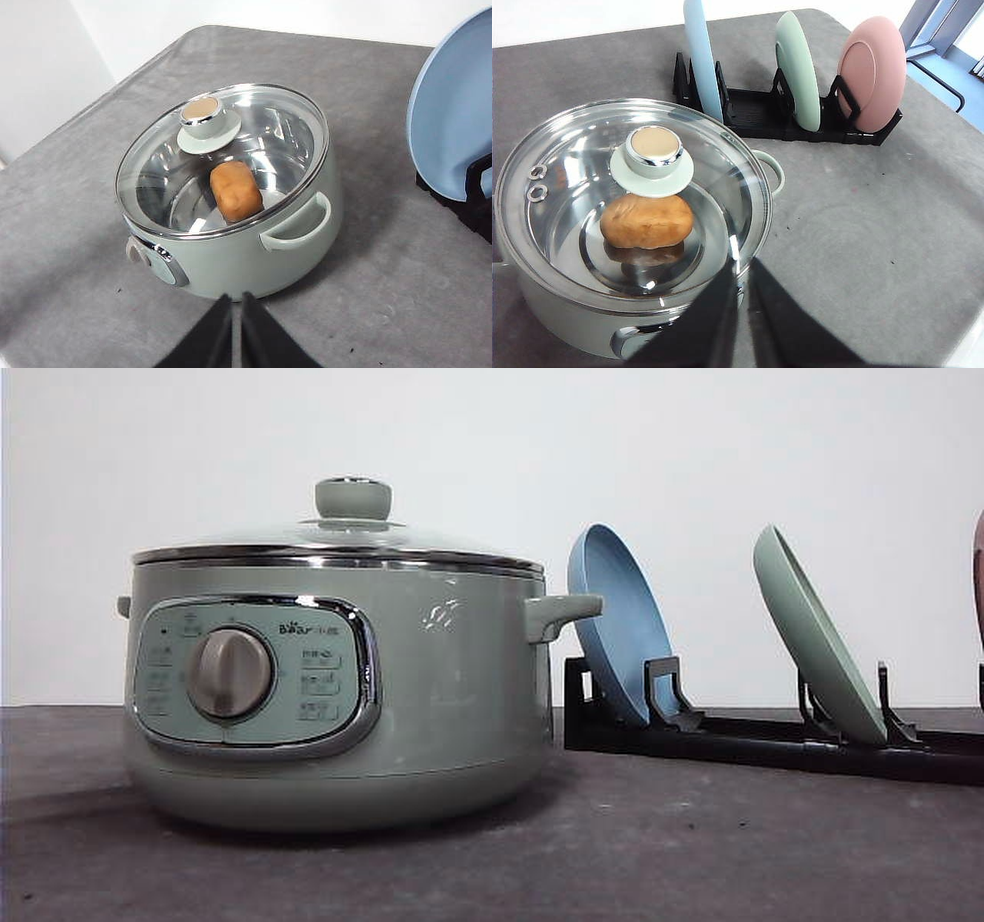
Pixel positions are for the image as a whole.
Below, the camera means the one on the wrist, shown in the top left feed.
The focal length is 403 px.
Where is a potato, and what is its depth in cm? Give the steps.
Position in the image: (236, 191)
Endpoints: (216, 198), (255, 183)
Apparent size = √((255 - 216)² + (198 - 183)²) = 42 px
True size ≈ 4.9 cm
Depth = focal length · true size / apparent size = 403 · 4.9 / 42 = 47.0 cm
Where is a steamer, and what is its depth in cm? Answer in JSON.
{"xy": [238, 237], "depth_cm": 36.4}
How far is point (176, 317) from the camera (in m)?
0.477
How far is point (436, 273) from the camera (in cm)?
42.2
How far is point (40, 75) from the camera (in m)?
1.435
